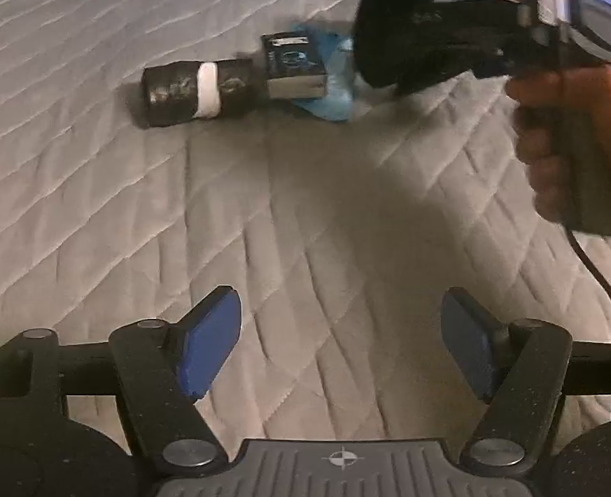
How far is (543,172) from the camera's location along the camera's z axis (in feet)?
0.870

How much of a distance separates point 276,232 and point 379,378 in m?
0.119

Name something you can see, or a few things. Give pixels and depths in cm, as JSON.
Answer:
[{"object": "quilted bed", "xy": [18, 160], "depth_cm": 34.9}]

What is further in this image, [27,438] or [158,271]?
[158,271]

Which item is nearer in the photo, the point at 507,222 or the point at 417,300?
the point at 417,300

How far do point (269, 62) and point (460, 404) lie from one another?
0.982 feet

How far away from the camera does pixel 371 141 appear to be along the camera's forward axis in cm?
41.5

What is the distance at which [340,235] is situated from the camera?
0.353 m

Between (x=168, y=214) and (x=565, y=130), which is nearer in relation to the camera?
(x=565, y=130)

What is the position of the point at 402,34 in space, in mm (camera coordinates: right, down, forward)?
(63, -139, 316)

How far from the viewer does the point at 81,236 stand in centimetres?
32.0

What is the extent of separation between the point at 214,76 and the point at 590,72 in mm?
270

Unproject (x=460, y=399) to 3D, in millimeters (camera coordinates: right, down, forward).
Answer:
(90, 92, 291)

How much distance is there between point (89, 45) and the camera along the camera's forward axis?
0.442 metres

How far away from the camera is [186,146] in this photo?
0.380m

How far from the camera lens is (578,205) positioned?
10.03 inches

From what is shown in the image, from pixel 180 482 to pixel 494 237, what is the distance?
344 millimetres

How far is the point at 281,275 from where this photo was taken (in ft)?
1.074
